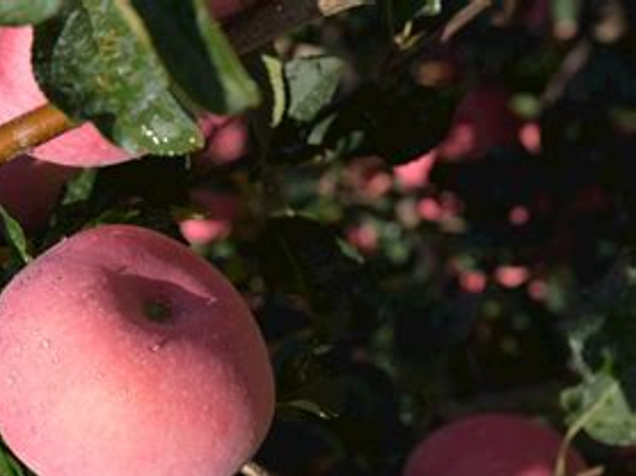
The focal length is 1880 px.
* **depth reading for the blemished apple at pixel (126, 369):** 50.1cm
